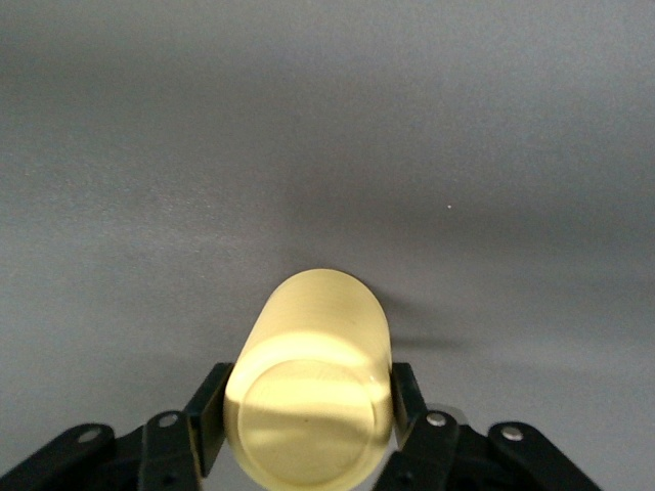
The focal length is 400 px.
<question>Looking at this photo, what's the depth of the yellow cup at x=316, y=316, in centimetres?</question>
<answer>approx. 14.3 cm</answer>
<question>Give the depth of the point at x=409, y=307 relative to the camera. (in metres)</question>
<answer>approx. 0.212 m</answer>
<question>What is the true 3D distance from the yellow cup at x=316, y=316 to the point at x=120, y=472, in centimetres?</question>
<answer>approx. 7.3 cm</answer>
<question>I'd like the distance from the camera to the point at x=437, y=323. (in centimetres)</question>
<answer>approx. 21.2 cm</answer>
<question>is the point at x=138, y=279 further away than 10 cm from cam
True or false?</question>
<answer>true</answer>
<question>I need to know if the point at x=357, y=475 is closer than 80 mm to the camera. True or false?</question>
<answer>false</answer>
